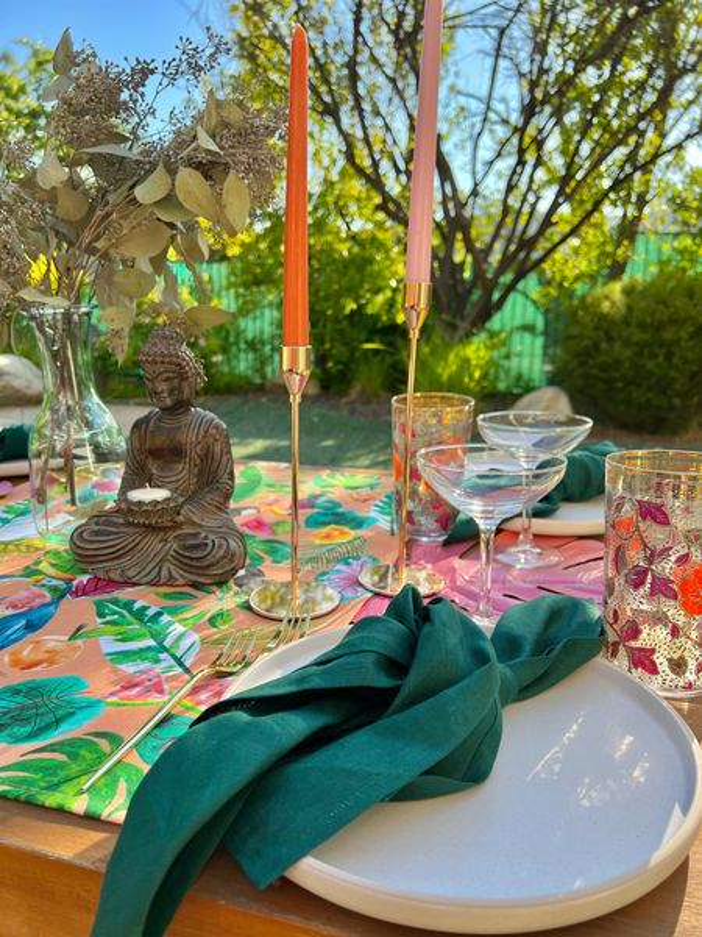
Prompt: Looking at this photo, is the gold fork at pixel (217,667) or the gold candlestick holder at pixel (400,566) farther from where the picture was taken?
Response: The gold candlestick holder.

Prompt: Give me a length estimate for the gold candlestick holder at pixel (400,566).
Response: 9.4 inches.

Prompt: Given the glass vase and the orange taper candle at pixel (295,205), return the one closer to the camera.
Response: The orange taper candle.

Prompt: Roughly how long would you say the glass vase is?
Response: 7.6 inches.

Prompt: Let me check the distance from the buddha statue at pixel (167,484) to the glass vase at pixel (69,428).
Response: 4.7 inches.

Prompt: Roughly how long would you say the orange taper candle at pixel (295,205) is?
Response: 8.4 inches.

